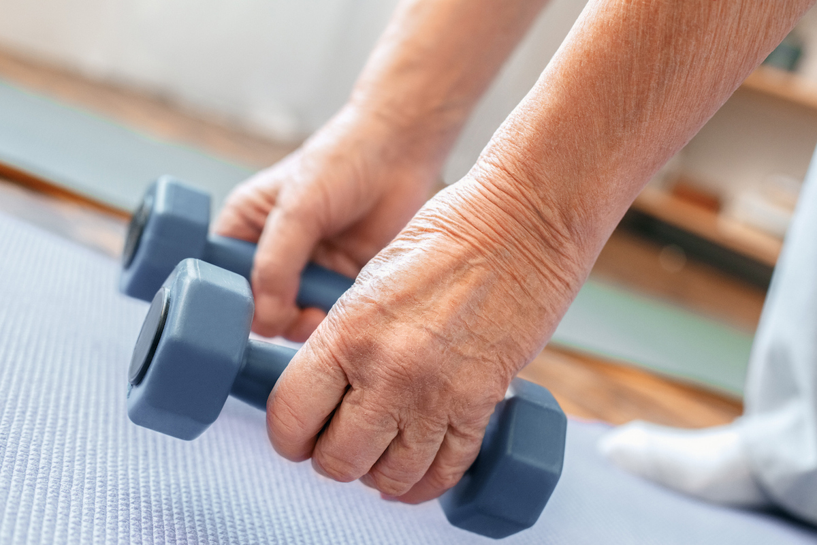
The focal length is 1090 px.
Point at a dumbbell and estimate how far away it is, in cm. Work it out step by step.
Pixel: (189, 238)
Opposite edges: (129, 226), (346, 288)
Size in the image = sqrt((346 - 129)^2 + (288 - 226)^2) = 226 px
Actual size: about 12.0 cm
Depth = focal length * actual size / size in the image = 1090 * 12.0 / 226 = 57.9 cm
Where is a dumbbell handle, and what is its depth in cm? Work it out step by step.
Pixel: (310, 277)
Opposite edges: (204, 246), (342, 293)
Size in the image = sqrt((342 - 204)^2 + (293 - 246)^2) = 146 px
Actual size: about 8.0 cm
Depth = focal length * actual size / size in the image = 1090 * 8.0 / 146 = 59.7 cm
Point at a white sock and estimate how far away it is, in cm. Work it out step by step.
Pixel: (686, 461)
Opposite edges: (601, 438), (768, 502)
Size in the image = sqrt((768 - 601)^2 + (502 - 438)^2) = 179 px
Actual size: about 11.5 cm
Depth = focal length * actual size / size in the image = 1090 * 11.5 / 179 = 70.0 cm
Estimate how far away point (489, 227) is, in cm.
46.2
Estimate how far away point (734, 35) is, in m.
0.44
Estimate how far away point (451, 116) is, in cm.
68.1
